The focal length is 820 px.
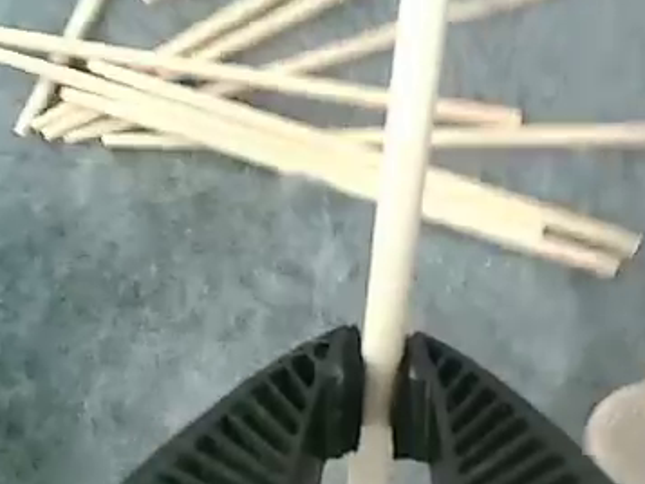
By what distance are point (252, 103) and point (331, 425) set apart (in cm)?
20.8

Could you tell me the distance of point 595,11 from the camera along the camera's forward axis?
302 mm

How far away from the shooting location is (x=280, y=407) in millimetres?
113

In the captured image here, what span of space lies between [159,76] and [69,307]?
92 mm

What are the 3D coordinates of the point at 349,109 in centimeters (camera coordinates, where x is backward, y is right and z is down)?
(-30.1, 1.0, -4.9)

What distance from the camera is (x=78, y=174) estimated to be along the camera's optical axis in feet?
1.001

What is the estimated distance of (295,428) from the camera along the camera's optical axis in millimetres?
111

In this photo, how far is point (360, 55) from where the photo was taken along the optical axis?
30.6 cm

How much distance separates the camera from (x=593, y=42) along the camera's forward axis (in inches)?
11.80

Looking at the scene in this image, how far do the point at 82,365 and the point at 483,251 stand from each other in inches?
5.58

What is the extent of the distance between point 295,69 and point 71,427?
0.482 ft

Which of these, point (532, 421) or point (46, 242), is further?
point (46, 242)

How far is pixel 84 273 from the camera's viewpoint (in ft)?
0.965

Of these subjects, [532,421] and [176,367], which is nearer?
[532,421]

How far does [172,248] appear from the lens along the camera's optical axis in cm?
29.4

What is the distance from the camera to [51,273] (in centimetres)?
29.5

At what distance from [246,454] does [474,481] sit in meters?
0.028

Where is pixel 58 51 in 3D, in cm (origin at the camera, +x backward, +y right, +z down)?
(-31.8, -9.8, -7.1)

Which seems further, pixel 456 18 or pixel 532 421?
pixel 456 18

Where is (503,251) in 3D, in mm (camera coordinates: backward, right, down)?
(-286, 64, 4)

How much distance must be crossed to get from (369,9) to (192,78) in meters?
0.072
